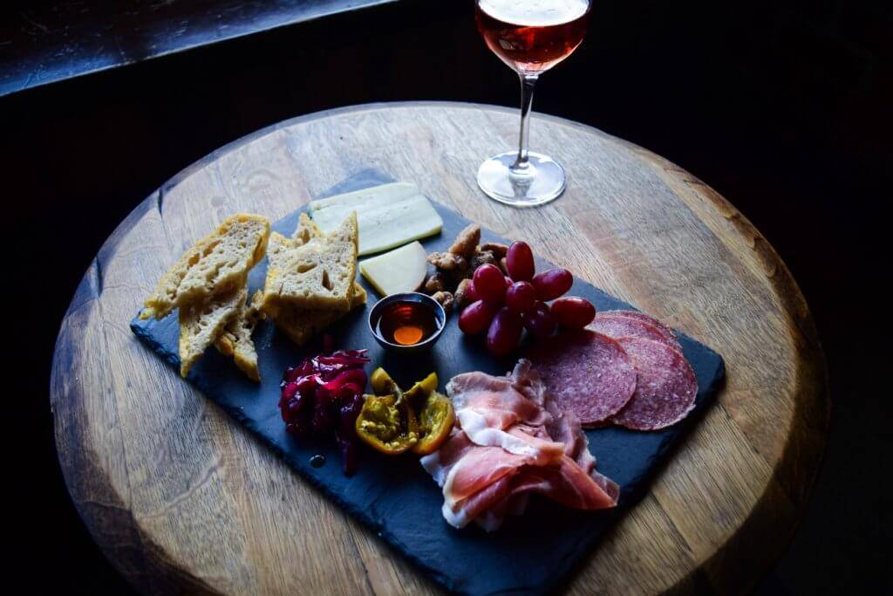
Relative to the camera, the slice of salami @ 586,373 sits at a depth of 64.8 centimetres.
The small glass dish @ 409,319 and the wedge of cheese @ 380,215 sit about 11.7 centimetres from each other.
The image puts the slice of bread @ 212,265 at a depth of 69.7 centimetres.
